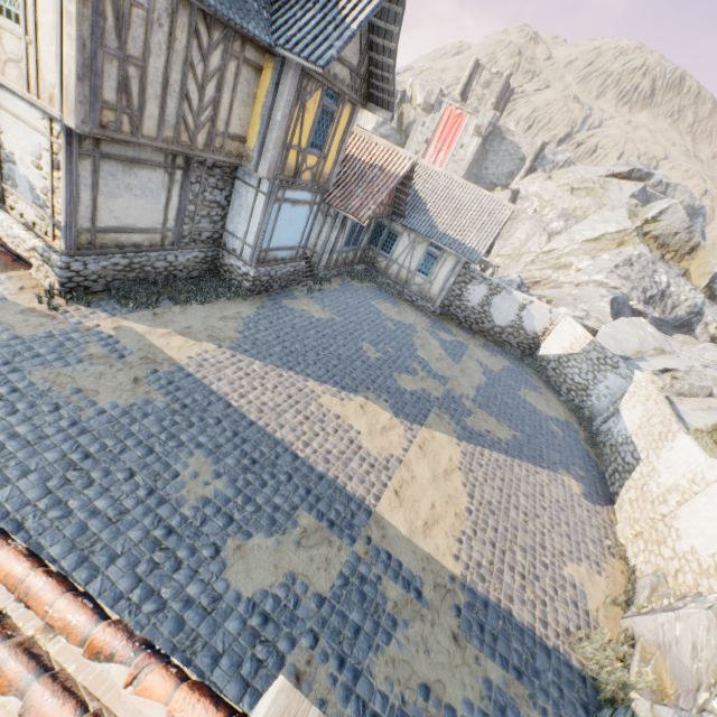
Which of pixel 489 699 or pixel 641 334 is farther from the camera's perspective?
pixel 641 334

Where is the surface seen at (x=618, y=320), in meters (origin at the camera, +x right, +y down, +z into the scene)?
(14.37, -2.07, 19.78)

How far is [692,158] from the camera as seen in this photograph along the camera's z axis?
74375mm

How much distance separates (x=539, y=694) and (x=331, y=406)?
6.89 m

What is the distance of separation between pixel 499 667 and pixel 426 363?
9.79 meters

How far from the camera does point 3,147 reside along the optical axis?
845 centimetres

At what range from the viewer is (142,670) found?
122 cm

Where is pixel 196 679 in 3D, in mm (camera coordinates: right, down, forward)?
(-561, 1113, 1243)

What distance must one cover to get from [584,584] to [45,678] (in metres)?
10.4

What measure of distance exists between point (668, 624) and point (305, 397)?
29.5ft

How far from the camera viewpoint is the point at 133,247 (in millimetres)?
10070

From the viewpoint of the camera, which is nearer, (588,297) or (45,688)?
(45,688)

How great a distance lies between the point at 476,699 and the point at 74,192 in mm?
12438

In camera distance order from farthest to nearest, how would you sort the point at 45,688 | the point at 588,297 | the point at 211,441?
the point at 588,297, the point at 211,441, the point at 45,688

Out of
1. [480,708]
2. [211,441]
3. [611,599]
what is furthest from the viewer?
[611,599]

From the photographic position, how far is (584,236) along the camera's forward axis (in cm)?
3419

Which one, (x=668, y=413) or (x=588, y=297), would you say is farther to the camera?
(x=588, y=297)

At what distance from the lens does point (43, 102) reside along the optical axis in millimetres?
7105

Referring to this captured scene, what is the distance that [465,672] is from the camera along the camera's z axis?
579 centimetres

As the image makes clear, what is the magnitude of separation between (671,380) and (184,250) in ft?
65.8

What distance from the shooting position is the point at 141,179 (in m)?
9.20

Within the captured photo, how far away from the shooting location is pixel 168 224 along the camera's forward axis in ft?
34.8

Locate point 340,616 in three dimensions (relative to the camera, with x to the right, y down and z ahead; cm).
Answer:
(-29, 411, 570)
